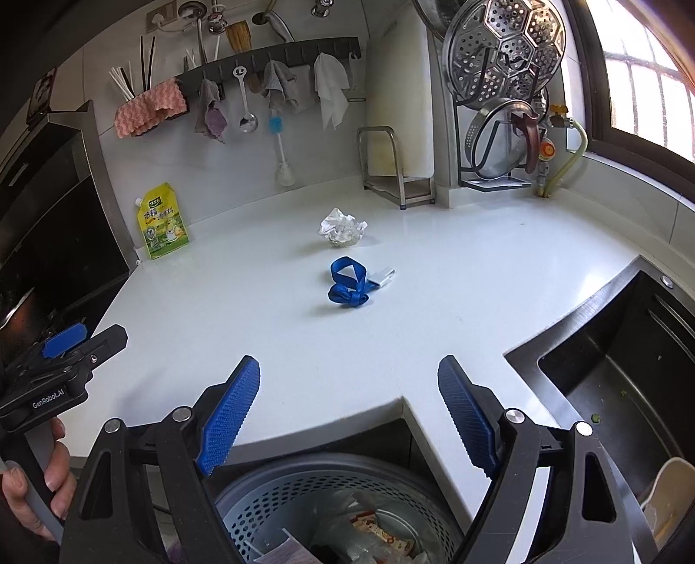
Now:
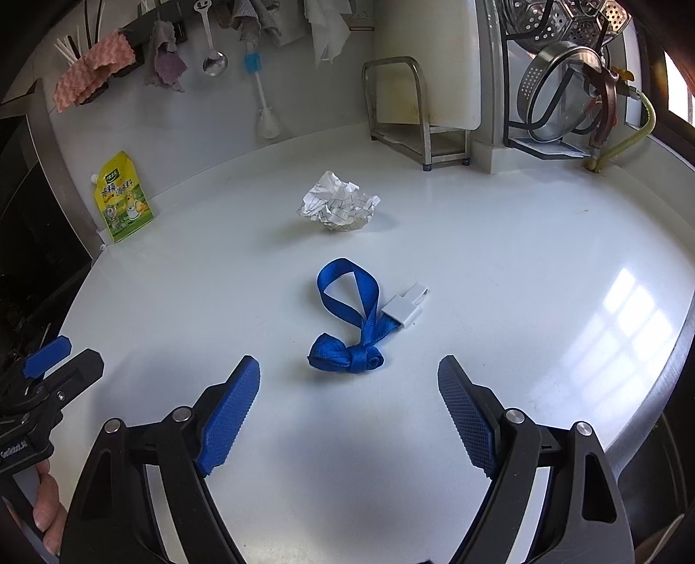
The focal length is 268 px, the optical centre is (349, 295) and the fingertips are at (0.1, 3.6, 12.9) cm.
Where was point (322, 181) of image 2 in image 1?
[332, 213]
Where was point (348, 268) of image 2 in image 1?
[349, 262]
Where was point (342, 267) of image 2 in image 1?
[344, 261]
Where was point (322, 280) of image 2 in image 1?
[332, 269]
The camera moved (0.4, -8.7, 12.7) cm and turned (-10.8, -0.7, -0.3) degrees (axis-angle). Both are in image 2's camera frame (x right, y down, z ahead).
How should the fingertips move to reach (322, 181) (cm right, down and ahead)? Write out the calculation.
In image 1: (332, 213)
Lens distortion: too large to triangulate
Estimated depth ≈ 22.2 cm
Right of the camera ≈ -2.3 cm
Down from the camera ≈ -10.2 cm
Offset = (right, down, depth) - fingertips = (-2.3, -10.2, 22.2) - (0.1, 3.6, 12.9) = (-2.4, -13.8, 9.3) cm
Would closing now pinch that exact spot? no
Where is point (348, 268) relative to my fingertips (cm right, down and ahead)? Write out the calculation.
In image 1: (349, 262)
Lens distortion: small
Corrected for the turn = (349, 262) rotated by (10.8, 0.7, 0.3) degrees = (353, 209)
Disparity in y = 209 - 268 = -59 px
Pixels from centre = 209 - 295 = -86 px
Depth = (focal length × move down - pixels from centre × move ahead) / disparity = (268 × (-8.7) - (-86) × 12.7) / (-59) = (-2331.6 - (-1092.2)) / (-59) = -1239.4 / (-59) = 21.0 cm
Right of the camera = (x - centre x) × depth / focal length = (348 - 349) × 21.0 / 268 = -0.1 cm
Down from the camera = (y - centre y) × depth / focal length = (268 - 295) × 21.0 / 268 = -2.1 cm
Offset = (right, down, depth) - fingertips = (-0.1, -2.1, 21.0) - (0.1, 3.6, 12.9) = (-0.2, -5.7, 8.1) cm
Would closing now pinch that exact spot? no
